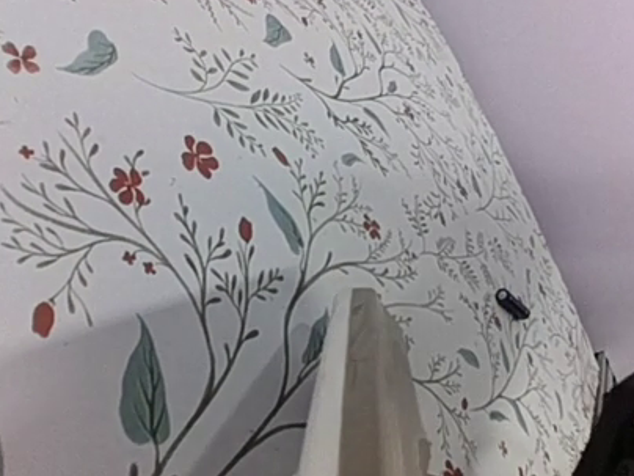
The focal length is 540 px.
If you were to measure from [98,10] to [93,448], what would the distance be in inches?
5.53

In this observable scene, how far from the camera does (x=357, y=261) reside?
0.754ft

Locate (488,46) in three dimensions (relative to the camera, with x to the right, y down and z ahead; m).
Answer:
(0.232, -0.269, 0.684)

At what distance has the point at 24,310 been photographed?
107 millimetres

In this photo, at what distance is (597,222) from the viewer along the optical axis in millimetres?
638

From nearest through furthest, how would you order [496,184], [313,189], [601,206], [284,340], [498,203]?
[284,340], [313,189], [498,203], [496,184], [601,206]

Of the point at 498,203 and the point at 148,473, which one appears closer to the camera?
the point at 148,473

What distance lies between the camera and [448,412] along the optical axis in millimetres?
235

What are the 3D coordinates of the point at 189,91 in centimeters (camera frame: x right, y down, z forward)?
(-4.7, -5.3, 18.8)

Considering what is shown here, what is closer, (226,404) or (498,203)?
(226,404)

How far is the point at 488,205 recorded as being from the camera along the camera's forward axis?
0.461 m

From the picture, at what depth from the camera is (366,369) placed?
98 mm

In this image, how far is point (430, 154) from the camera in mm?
384

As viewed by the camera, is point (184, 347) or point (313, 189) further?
point (313, 189)

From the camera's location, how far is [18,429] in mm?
93

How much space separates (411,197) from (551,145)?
438 mm

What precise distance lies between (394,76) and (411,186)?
122mm

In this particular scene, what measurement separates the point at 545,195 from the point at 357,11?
404 mm

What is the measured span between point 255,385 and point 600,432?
0.373 feet

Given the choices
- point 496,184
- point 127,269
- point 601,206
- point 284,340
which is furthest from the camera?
point 601,206

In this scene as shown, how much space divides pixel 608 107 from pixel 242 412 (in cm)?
65.4

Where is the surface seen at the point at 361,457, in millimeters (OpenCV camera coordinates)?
(6, 29, 67)

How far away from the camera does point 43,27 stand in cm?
14.3
